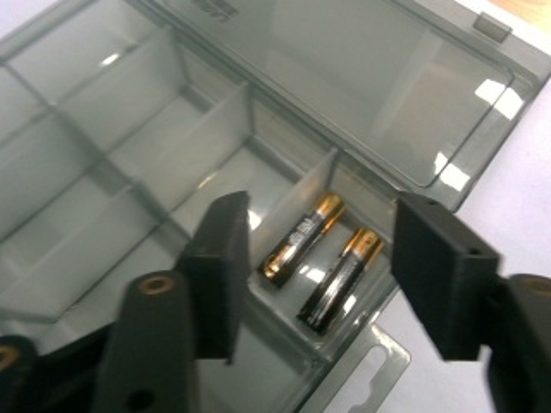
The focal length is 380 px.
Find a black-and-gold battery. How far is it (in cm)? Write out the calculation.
Position in the image: (321, 307)
Opposite edges: (309, 326), (372, 232)
Size in the image = √((372 - 309)² + (326 - 232)²) = 113 px
True size ≈ 4.9 cm
Distance from the camera = focal length × true size / size in the image = 380 × 4.9 / 113 = 16.5 cm
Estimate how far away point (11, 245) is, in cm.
17.3
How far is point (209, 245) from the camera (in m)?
0.076
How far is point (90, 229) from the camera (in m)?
0.139
